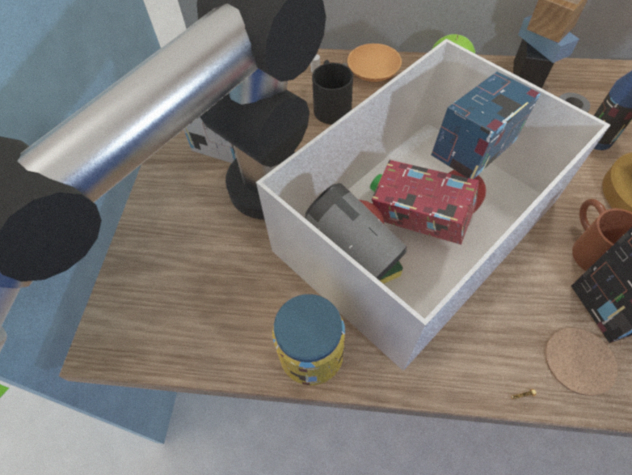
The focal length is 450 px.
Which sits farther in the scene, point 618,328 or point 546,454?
point 546,454

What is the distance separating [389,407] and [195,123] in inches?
20.50

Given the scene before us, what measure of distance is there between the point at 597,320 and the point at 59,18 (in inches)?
34.55

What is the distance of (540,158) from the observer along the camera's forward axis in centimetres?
69.2

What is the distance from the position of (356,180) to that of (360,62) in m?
0.302

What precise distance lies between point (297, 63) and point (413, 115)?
0.285 metres

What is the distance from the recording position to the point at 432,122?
0.814 m

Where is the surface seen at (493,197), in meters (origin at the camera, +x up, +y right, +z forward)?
(0.064, 0.287, 0.735)

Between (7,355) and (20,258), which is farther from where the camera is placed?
(7,355)

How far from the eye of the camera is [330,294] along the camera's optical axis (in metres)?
0.619

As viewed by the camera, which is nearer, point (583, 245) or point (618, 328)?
point (618, 328)

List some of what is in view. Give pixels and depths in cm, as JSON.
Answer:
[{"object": "block", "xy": [555, 16], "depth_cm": 74.3}, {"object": "mug", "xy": [332, 99], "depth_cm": 78.5}, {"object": "box", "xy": [483, 124], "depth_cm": 54.4}, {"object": "bowl", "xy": [374, 61], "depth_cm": 91.6}]

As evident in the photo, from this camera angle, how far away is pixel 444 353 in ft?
1.999

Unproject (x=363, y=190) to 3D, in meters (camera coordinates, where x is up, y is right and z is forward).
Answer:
(0.078, 0.078, 0.751)

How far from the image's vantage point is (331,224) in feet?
1.779

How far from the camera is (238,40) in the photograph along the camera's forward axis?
48.9 centimetres

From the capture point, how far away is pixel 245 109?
22.42 inches

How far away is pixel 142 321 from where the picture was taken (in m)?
0.647
